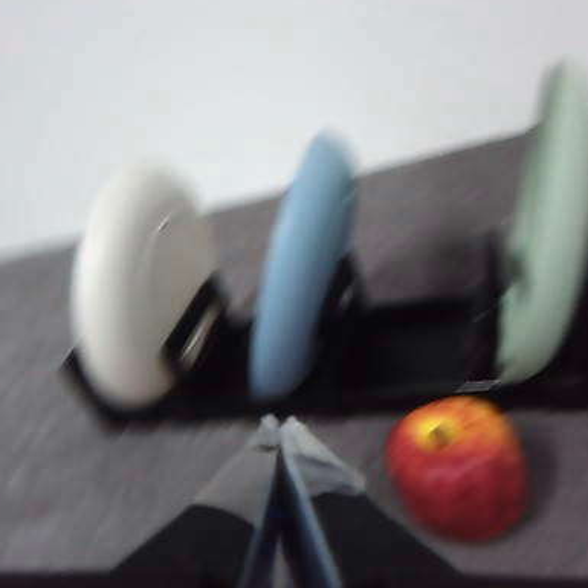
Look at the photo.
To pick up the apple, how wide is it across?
approximately 67 mm
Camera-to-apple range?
approximately 350 mm
